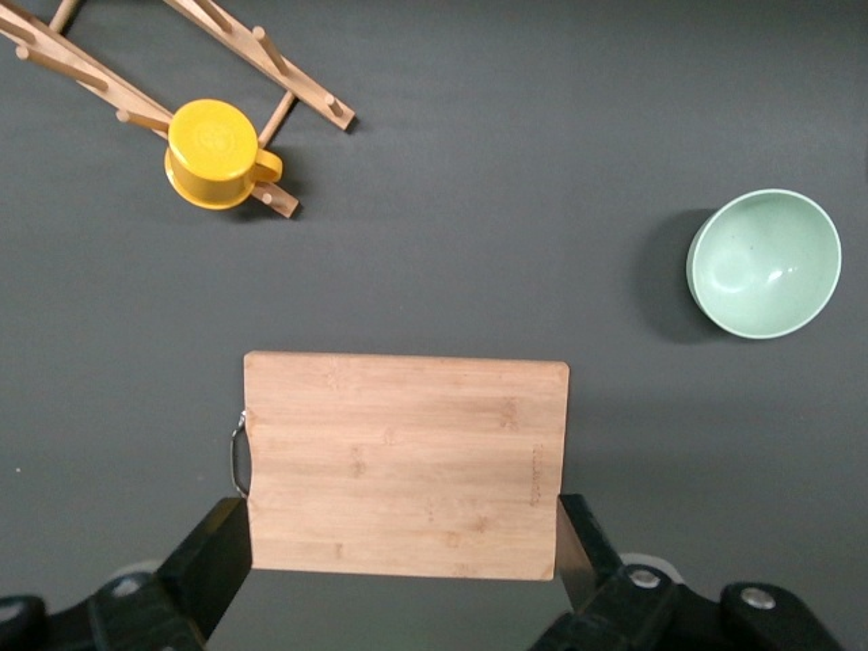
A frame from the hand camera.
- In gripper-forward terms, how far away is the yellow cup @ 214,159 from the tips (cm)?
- The yellow cup @ 214,159 is 26.6 centimeters ahead.
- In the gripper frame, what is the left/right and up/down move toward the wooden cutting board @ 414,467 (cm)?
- It's 1.5 centimeters to the left and 11.2 centimeters down in the gripper's frame.
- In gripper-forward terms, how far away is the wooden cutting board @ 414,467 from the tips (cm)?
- The wooden cutting board @ 414,467 is 37.5 centimeters ahead.
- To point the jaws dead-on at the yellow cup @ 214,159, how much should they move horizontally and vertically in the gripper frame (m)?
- In the tool frame, pointing the fingers straight at the yellow cup @ 214,159 calls for a shift of 0.167 meters to the left and 0.176 meters up.
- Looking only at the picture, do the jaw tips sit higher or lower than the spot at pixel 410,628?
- In the picture, the jaw tips appear higher than the spot at pixel 410,628.
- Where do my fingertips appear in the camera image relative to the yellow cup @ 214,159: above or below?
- In the camera image, the fingertips are below the yellow cup @ 214,159.
